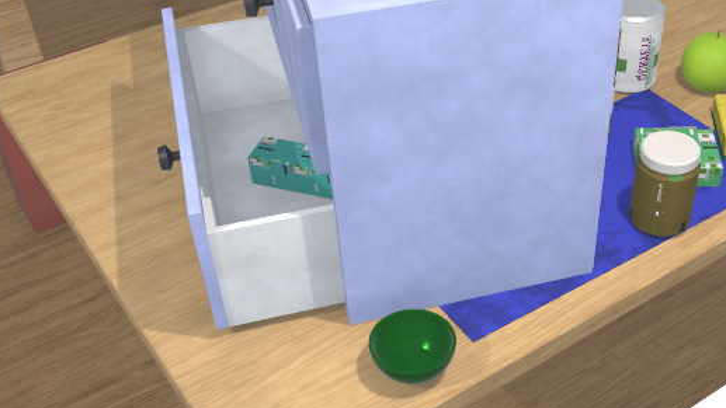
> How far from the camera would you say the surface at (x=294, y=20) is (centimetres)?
77
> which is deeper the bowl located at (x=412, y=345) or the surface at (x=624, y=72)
surface at (x=624, y=72)
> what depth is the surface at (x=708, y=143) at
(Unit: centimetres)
109
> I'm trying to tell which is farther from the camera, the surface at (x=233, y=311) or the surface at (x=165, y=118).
surface at (x=165, y=118)
